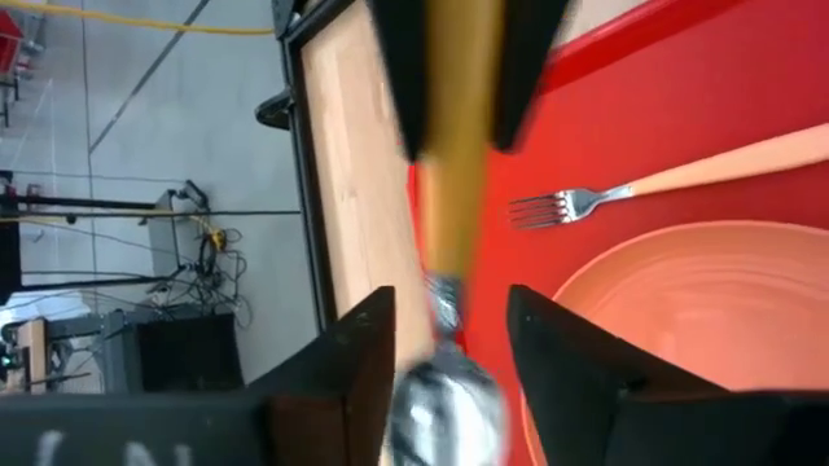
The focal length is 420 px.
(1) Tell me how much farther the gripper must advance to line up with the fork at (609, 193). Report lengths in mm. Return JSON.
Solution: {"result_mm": 186}
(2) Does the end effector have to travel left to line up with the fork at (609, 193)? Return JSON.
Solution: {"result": false}
